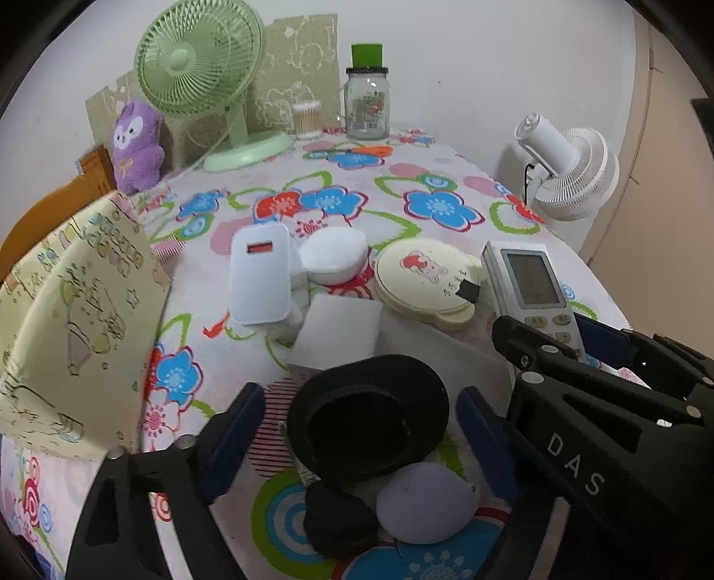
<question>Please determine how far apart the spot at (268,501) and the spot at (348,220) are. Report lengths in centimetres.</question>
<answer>About 22.2 centimetres.</answer>
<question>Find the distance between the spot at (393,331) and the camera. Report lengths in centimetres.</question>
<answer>About 16.1 centimetres.</answer>
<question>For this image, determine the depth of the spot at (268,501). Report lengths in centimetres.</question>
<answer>About 10.1 centimetres.</answer>
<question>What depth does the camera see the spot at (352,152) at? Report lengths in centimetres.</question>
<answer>About 36.9 centimetres.</answer>
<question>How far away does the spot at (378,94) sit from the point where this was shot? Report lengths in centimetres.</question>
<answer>About 35.4 centimetres.</answer>
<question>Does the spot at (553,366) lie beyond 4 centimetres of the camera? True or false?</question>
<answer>True.</answer>
